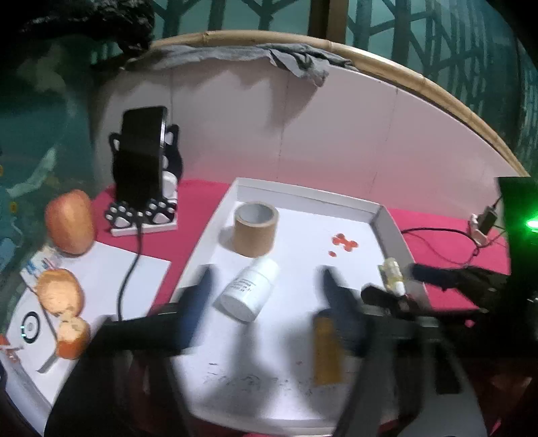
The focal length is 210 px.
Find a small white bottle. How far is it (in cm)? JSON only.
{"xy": [243, 298], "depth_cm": 16.2}
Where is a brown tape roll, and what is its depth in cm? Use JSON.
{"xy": [255, 228], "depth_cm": 22.1}
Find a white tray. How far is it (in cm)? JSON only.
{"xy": [247, 376], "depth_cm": 13.6}
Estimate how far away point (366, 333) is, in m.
0.066
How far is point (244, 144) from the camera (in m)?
0.342
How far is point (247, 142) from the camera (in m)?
0.340
